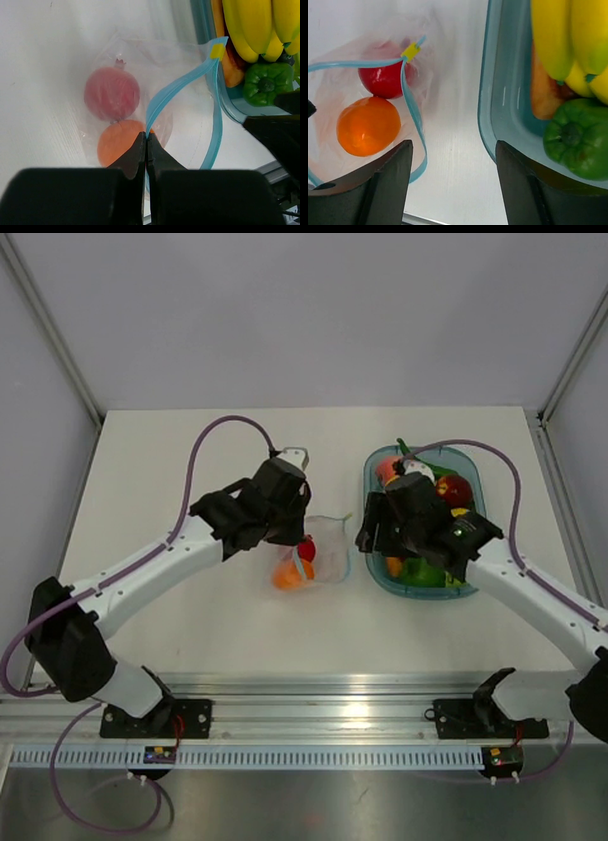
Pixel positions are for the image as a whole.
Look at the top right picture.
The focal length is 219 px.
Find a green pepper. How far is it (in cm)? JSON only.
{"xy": [585, 140], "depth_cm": 19.7}
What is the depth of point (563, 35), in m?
0.16
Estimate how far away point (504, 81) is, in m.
0.29
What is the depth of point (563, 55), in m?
0.17
